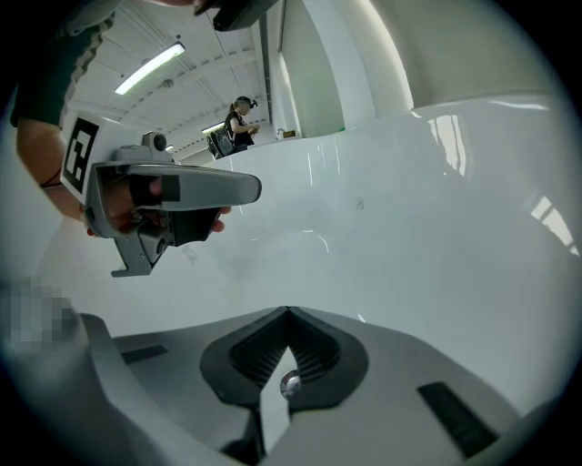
Is the person at 237,123 more than 200 cm from where the picture was taken? Return JSON.
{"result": false}
Is point 309,254 more than 30 cm from where the picture was taken? Return JSON.
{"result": true}
Is point 287,269 more than 22 cm from where the picture was taken? Return JSON.
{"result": true}
Is point 304,339 more than 5 cm from where the picture was taken? Return JSON.
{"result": true}
Is point 272,151 more than 170 cm from where the picture was taken? Return JSON.
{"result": false}
Is point 393,209 more than 16 cm from where the picture was taken? Return JSON.
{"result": true}
Determine the distance from point 405,175 to the person at 237,123. (Unit: cm) Return JSON.
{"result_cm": 158.7}
I want to know how far point 329,352 is from the camera. (Unit: cm) Return JSON.
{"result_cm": 6.2}
